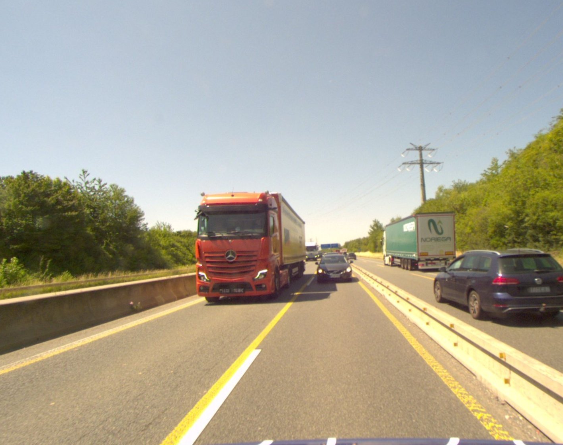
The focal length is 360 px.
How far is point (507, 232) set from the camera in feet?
77.2

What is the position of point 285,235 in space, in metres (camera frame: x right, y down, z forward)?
(0.30, 0.60, 15.60)

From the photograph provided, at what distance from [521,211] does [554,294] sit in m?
21.4

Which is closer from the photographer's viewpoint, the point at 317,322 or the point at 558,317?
the point at 558,317

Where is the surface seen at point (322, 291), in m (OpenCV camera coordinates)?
(1.86, 2.96, 15.12)

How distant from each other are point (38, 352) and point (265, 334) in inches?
169

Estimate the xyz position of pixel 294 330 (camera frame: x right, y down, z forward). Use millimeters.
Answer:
(327, 2390, 7829)

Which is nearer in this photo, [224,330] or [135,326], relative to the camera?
[224,330]

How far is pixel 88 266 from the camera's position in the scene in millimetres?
46474

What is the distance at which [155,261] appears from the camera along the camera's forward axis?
2359 inches

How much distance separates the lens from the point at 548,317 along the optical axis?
4.44m

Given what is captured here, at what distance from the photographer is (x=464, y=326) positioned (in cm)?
710

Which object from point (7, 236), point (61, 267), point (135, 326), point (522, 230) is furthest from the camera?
point (61, 267)

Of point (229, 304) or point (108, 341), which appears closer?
point (108, 341)

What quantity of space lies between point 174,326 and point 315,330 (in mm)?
3737

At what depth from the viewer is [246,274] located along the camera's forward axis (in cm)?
1170

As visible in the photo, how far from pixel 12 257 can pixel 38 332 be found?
124ft

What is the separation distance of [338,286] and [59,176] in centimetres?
4315

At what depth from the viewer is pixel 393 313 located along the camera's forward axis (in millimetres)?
8955

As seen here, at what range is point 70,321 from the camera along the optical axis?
9.05 m

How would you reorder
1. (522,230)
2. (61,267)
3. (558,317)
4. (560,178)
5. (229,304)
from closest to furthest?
(558,317)
(229,304)
(560,178)
(522,230)
(61,267)

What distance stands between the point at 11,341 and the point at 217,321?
13.3 ft

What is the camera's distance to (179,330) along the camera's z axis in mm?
8671
